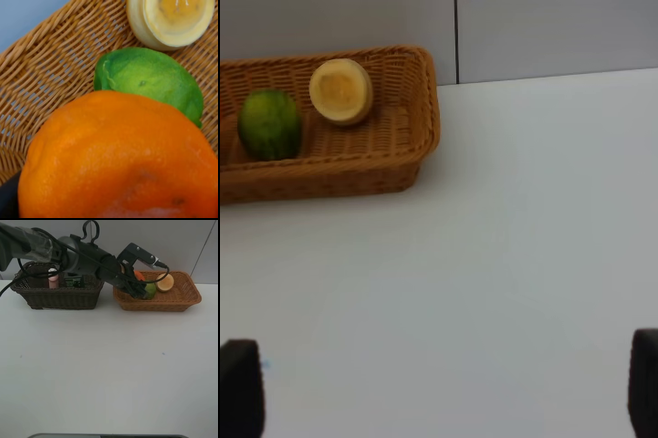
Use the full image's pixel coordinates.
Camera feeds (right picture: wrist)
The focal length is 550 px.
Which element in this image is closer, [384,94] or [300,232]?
[300,232]

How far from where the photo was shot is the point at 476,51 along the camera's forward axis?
2.096 ft

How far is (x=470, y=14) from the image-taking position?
0.602m

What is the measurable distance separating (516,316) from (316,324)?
16.2 centimetres

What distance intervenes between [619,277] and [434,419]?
193mm

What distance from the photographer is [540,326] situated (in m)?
0.432

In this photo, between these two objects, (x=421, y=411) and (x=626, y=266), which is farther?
(x=626, y=266)

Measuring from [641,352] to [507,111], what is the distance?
0.543 m

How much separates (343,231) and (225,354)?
0.414 metres

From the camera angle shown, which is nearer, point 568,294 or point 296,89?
point 568,294

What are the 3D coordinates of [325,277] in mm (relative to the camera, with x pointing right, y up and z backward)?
(-99, -51, -478)

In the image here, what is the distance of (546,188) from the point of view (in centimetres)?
54.1

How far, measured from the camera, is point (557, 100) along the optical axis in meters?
0.643

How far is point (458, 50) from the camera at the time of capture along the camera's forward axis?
636 millimetres

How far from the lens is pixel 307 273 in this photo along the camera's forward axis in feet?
1.584

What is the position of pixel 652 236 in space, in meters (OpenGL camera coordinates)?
(0.187, -0.016, -0.489)

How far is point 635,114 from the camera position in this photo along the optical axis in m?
0.613

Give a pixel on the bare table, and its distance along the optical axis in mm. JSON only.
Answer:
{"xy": [519, 228], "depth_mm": 505}
